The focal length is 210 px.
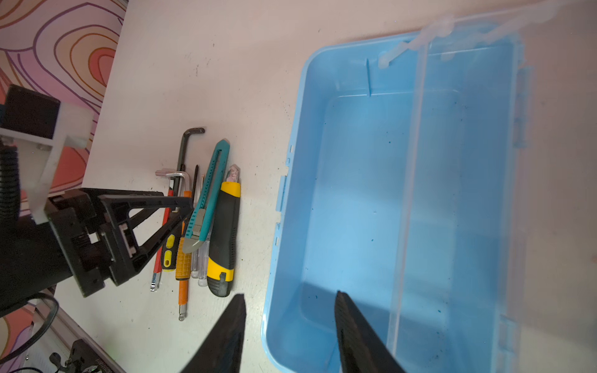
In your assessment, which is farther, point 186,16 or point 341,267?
point 186,16

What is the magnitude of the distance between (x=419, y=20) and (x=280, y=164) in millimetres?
220

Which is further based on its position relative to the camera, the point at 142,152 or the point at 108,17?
the point at 108,17

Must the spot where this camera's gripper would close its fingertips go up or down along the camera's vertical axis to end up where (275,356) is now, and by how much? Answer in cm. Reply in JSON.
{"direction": "down", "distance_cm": 8.3}

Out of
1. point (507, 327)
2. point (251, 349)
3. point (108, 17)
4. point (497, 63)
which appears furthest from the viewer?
point (108, 17)

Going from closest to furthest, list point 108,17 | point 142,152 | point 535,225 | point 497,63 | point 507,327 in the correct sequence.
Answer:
1. point 507,327
2. point 497,63
3. point 535,225
4. point 142,152
5. point 108,17

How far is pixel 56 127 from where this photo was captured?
160 mm

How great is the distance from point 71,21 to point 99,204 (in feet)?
1.914

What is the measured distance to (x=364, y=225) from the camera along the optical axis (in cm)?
22.4

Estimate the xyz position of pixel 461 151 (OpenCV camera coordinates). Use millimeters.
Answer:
(166, -31, 198)

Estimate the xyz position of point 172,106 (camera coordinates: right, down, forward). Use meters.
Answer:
(-0.214, -0.140, 0.393)

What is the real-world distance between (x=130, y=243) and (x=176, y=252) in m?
0.146

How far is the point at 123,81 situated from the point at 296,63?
438 millimetres

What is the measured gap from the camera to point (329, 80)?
0.227 m

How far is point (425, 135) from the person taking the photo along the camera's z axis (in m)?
0.212

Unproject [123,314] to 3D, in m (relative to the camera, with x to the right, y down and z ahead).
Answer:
(-0.287, 0.212, 0.368)

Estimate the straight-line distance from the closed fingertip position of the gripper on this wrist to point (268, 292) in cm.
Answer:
10.2

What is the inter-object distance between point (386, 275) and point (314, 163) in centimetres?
13.3

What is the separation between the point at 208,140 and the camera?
13.49 inches

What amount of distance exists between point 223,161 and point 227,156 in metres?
0.011

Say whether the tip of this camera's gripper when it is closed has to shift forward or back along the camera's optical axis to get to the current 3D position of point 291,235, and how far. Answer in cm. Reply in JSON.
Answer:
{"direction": "forward", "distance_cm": 11.0}

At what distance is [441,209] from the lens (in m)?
0.198

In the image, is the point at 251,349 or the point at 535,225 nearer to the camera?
the point at 535,225

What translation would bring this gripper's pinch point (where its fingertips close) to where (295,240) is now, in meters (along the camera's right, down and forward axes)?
(0.010, 0.003, 0.123)

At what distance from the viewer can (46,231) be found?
0.159 metres

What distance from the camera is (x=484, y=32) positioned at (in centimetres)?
13.4

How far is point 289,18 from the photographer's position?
309 millimetres
